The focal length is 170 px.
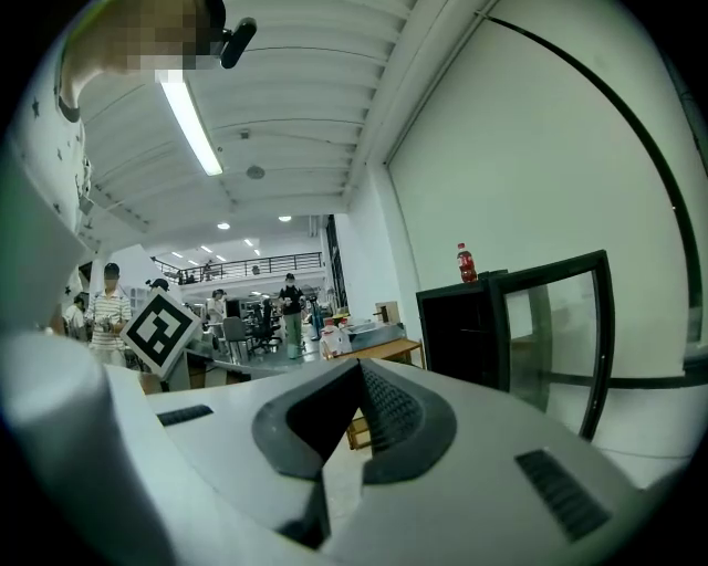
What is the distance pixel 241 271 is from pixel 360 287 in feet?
12.766

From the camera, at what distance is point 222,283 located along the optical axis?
164.21 inches

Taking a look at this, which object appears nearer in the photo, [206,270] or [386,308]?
[386,308]

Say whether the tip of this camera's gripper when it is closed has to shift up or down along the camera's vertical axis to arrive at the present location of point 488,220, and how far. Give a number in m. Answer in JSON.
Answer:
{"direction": "up", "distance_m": 0.393}

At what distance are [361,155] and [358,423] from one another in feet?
8.929

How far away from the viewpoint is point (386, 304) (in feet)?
5.766

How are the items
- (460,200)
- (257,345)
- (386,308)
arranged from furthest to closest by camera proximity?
(257,345) > (386,308) > (460,200)

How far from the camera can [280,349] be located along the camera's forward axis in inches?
127.65

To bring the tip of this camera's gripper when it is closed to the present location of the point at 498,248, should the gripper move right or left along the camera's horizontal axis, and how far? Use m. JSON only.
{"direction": "right", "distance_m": 0.792}

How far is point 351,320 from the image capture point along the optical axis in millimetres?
2677

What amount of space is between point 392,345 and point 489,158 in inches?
56.02

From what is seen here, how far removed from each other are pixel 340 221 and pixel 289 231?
6.388ft

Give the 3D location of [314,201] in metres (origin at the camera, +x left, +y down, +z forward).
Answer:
(0.725, -1.289, 2.604)

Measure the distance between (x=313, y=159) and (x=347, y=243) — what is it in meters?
1.497

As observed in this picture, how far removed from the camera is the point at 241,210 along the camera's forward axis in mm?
2261

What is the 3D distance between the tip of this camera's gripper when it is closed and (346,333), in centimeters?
133.3

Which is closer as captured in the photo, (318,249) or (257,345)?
(257,345)

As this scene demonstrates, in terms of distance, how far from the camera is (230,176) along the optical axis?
5.551ft

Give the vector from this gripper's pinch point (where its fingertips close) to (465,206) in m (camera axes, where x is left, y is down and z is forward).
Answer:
(-0.706, -0.528, 0.829)

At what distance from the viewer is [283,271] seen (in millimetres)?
4549

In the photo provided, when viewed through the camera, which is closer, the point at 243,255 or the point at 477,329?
the point at 477,329

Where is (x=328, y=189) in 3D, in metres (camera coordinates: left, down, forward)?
(0.495, -1.467, 2.536)

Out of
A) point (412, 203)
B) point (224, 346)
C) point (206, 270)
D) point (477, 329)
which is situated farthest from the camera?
point (206, 270)

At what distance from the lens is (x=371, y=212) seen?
1894mm

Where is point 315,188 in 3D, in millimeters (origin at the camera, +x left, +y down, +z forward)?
(678, -1449, 2449)

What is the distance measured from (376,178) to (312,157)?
904 millimetres

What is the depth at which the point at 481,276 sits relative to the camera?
1.134 ft
